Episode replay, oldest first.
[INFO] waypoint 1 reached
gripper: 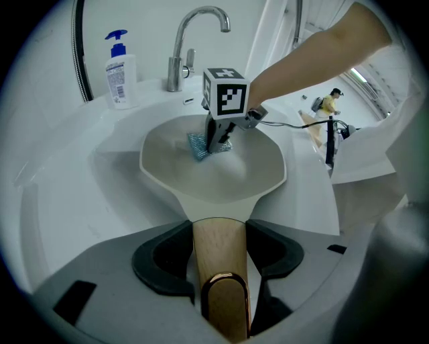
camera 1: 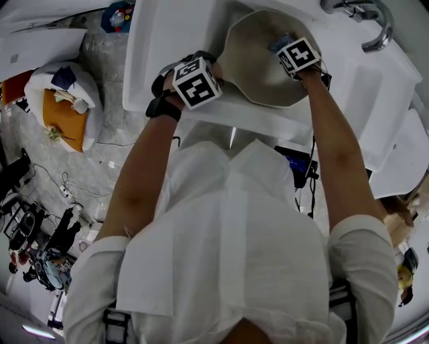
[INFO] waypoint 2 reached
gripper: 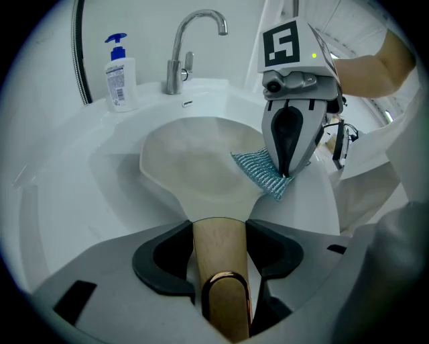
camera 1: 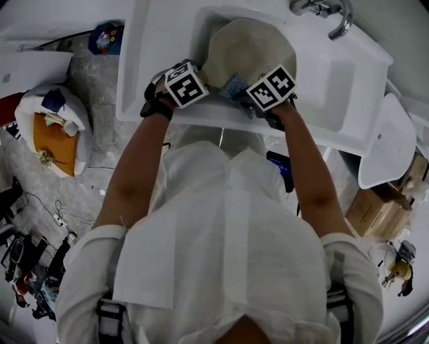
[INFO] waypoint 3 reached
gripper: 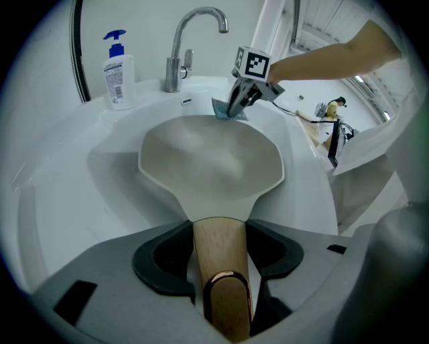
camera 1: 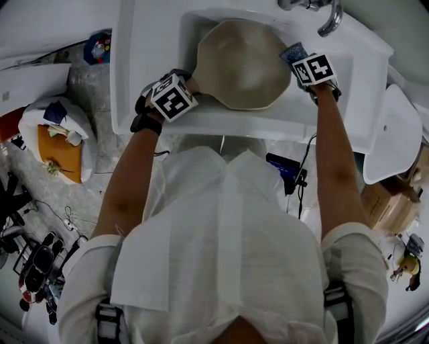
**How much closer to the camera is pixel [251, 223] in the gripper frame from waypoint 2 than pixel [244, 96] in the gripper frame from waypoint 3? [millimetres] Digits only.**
143

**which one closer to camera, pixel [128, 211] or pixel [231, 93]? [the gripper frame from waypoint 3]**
pixel [128, 211]

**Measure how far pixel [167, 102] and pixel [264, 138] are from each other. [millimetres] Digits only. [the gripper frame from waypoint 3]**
280

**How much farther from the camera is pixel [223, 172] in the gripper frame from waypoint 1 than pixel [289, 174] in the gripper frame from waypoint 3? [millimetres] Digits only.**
81

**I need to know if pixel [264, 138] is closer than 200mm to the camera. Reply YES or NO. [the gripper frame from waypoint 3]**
NO

